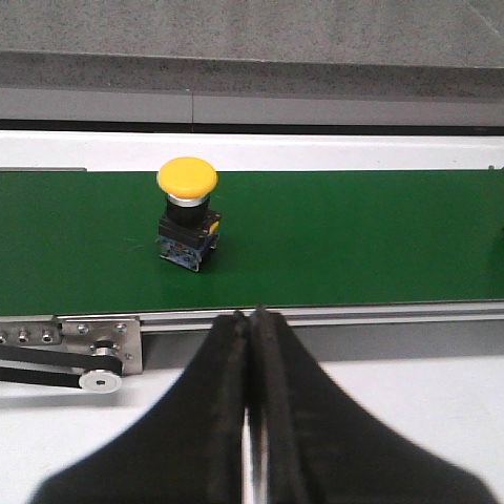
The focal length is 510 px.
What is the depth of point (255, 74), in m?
0.557
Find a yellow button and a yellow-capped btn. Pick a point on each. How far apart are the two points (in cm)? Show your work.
Yellow button: at (185, 177), depth ≈ 32.8 cm
Yellow-capped btn: at (187, 240), depth ≈ 34.6 cm
Gap in the image plane ≈ 4.1 cm
Depth gap = 34.6 − 32.8 = 1.8 cm
Straight-line distance = √(gap in the image plane² + depth gap²) = √(4.1² + 1.8²) = 4.5 cm
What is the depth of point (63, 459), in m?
0.335
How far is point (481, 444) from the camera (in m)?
0.363
